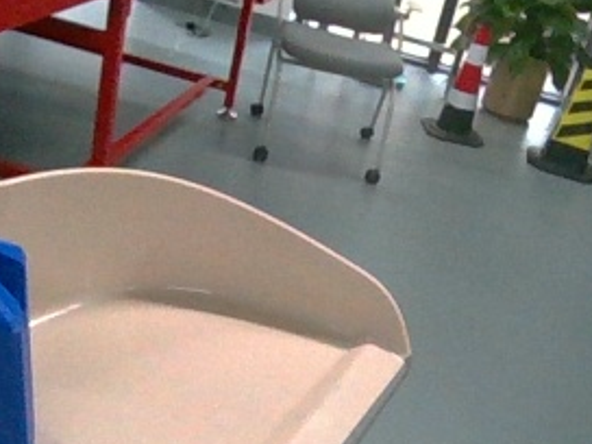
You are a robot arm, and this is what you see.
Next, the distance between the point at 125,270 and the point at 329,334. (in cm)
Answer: Somewhere around 9.9 cm.
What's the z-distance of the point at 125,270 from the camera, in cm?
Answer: Approximately 40.6 cm.
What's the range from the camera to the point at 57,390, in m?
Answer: Its depth is about 0.348 m.
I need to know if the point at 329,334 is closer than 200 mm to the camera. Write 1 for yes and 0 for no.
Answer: 0
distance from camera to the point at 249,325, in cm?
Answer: Roughly 41.0 cm from the viewpoint.
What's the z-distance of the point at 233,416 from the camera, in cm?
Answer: Maybe 35.8 cm.
